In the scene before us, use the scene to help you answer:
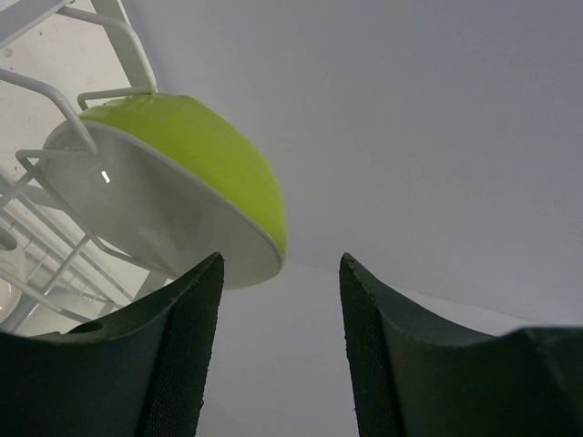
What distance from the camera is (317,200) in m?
0.68

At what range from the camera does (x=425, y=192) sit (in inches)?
22.75

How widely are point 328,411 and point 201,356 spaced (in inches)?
29.33

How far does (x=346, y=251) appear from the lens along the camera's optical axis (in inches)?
32.08

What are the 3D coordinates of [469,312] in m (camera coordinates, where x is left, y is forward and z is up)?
(-0.421, 0.863, -0.224)

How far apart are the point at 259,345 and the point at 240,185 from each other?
779mm

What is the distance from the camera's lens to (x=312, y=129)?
1.746 ft

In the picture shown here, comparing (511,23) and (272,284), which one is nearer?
(511,23)

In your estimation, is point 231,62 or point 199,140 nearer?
point 199,140

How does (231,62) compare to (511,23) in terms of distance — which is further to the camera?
(231,62)

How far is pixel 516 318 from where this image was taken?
2.786ft

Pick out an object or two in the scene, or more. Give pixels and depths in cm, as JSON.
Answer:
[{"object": "racked bowl", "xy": [182, 174], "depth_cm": 11.5}]

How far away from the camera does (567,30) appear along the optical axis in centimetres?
33.4

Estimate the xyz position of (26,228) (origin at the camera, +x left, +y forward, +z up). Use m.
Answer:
(0.293, 0.380, -0.008)

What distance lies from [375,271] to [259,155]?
74.4 centimetres

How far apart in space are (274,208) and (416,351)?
9.0cm

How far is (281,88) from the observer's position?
48.7 centimetres

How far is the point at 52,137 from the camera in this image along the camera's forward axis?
0.12 metres
